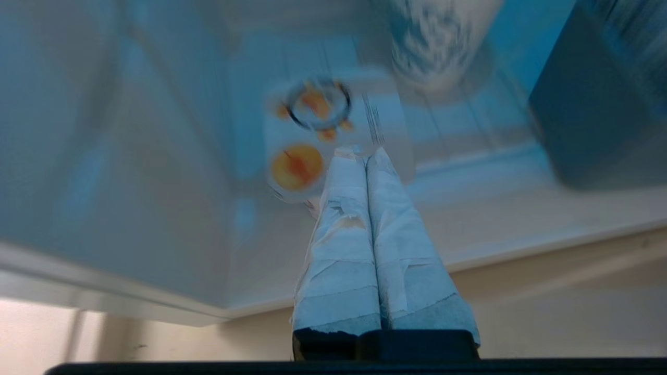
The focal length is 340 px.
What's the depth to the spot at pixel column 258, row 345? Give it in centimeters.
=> 22.8
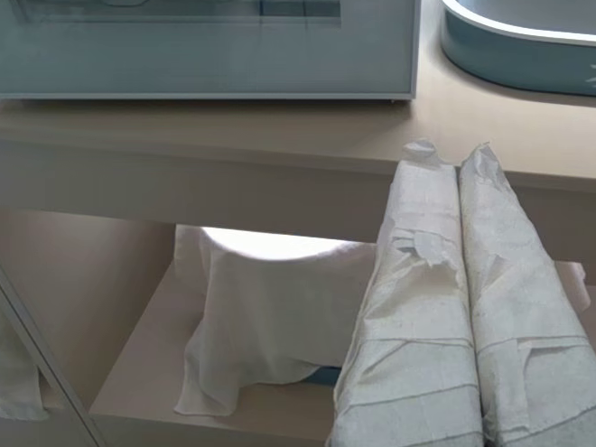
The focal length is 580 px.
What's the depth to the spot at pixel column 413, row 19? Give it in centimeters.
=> 45.5
